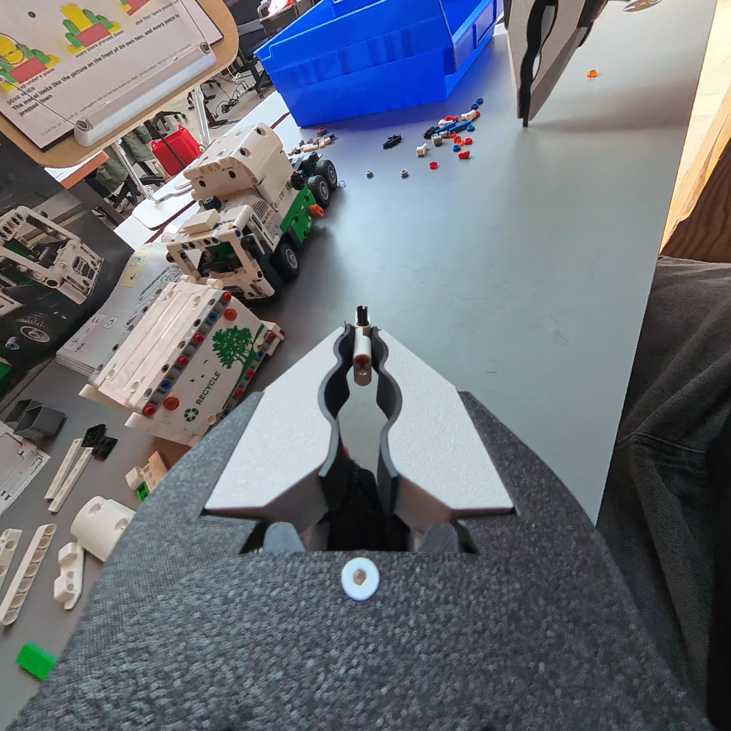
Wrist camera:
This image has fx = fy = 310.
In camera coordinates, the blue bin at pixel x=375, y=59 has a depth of 38.1 cm.
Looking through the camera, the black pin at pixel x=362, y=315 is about 14.2 cm away.
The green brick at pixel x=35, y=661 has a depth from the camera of 16.8 cm.
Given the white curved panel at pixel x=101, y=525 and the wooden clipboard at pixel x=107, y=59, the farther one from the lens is the wooden clipboard.
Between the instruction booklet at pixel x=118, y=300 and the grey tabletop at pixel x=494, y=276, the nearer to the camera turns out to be the grey tabletop.
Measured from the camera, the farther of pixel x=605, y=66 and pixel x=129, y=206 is pixel x=129, y=206.
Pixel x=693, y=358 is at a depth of 26.5 cm.
